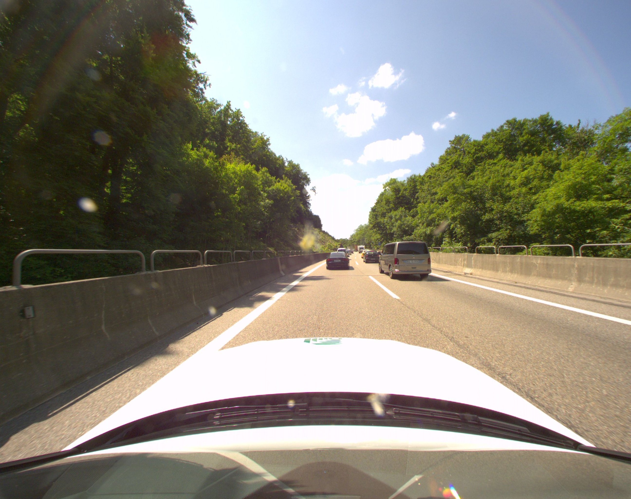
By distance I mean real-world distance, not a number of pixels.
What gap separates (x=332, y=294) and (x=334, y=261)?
976 cm

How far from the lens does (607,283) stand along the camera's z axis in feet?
22.4

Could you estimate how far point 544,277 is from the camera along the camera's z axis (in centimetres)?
883

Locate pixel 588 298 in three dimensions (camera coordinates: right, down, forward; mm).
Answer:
(7731, 1436, 6791)

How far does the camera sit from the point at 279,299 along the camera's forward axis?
736 cm

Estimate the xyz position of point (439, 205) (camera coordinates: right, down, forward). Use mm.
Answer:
(15922, -5656, 31444)

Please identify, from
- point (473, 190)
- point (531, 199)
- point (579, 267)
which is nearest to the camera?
point (579, 267)

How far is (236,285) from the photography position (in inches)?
314

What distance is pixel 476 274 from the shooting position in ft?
42.0

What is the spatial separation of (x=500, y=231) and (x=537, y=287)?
1333cm

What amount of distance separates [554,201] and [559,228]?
6.61 feet

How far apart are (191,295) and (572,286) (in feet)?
37.6

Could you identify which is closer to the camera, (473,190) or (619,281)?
(619,281)

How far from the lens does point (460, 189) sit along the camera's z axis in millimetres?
23609

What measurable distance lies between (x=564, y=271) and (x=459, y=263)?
22.6 feet

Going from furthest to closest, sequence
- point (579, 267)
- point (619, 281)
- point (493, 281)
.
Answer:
point (493, 281)
point (579, 267)
point (619, 281)

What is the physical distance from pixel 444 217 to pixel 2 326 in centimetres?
3275

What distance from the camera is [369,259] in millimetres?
25995

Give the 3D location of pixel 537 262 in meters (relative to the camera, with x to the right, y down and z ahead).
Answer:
(8.49, 0.57, 9.23)

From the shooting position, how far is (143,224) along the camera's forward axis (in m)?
19.8

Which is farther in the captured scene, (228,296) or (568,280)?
(568,280)

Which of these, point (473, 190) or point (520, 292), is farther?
point (473, 190)

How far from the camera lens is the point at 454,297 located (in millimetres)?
7279
